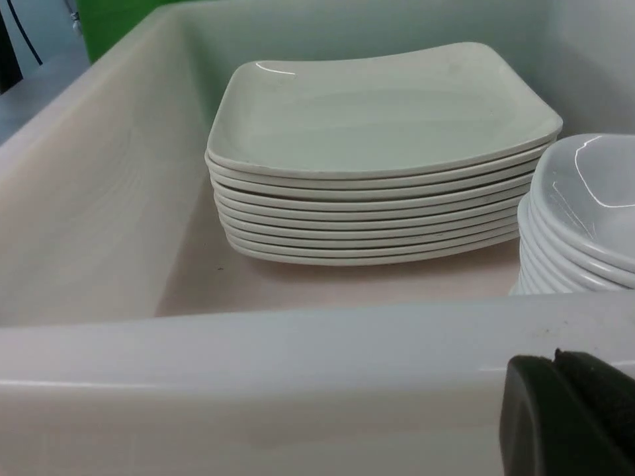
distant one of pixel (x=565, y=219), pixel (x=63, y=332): pixel (x=565, y=219)
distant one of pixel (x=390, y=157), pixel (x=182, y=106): pixel (x=182, y=106)
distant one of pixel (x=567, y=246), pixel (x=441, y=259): pixel (x=441, y=259)
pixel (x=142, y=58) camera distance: 17 inches
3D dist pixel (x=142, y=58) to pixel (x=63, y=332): 13 inches
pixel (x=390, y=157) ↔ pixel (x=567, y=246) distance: 8 inches
